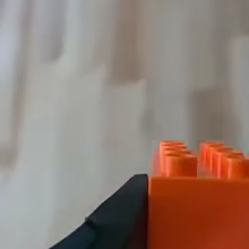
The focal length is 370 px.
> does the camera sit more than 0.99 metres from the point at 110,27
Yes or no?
no
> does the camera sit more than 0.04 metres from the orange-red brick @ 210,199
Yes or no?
yes
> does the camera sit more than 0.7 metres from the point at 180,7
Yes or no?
no
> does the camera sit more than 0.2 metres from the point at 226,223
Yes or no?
no
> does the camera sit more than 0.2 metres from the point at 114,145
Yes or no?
yes
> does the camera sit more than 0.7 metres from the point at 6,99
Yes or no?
no
